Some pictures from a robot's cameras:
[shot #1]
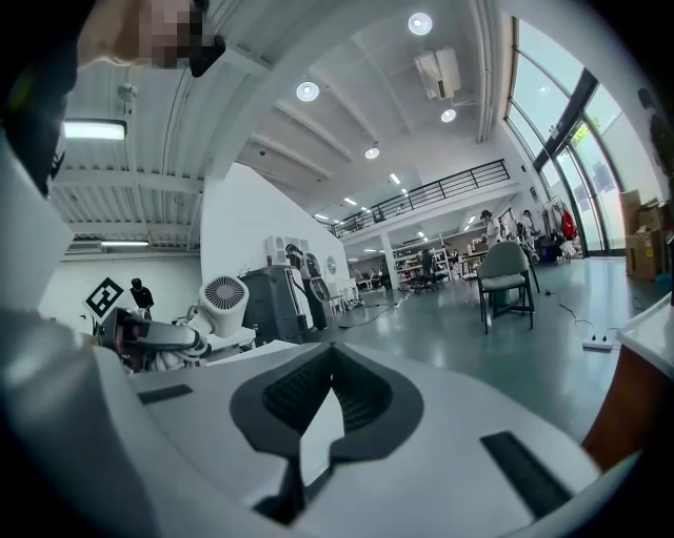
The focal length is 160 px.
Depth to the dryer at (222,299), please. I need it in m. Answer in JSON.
{"answer_m": 0.19}
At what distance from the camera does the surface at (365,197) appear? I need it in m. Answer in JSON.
{"answer_m": 8.21}
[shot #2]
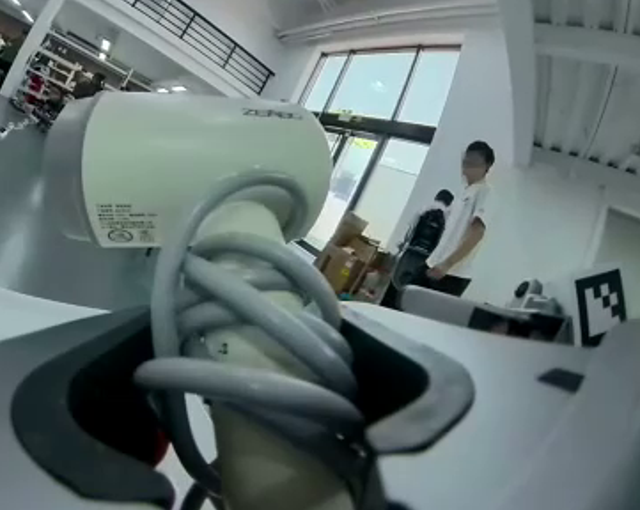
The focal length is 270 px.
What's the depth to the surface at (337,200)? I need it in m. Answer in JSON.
{"answer_m": 4.77}
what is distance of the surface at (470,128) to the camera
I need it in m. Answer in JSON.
{"answer_m": 3.31}
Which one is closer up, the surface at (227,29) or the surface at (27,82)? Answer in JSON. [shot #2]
{"answer": "surface at (27,82)"}
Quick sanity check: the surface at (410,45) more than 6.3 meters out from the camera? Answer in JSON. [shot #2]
{"answer": false}
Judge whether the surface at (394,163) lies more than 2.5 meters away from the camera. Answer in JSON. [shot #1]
{"answer": true}
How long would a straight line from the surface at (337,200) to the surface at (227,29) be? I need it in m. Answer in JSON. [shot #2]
{"answer_m": 4.85}
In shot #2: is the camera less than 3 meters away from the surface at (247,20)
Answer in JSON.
{"answer": false}
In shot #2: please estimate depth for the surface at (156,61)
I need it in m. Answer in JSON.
{"answer_m": 4.21}
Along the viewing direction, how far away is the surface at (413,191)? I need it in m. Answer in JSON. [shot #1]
{"answer_m": 5.51}
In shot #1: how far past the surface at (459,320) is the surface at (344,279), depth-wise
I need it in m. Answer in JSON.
{"answer_m": 2.80}
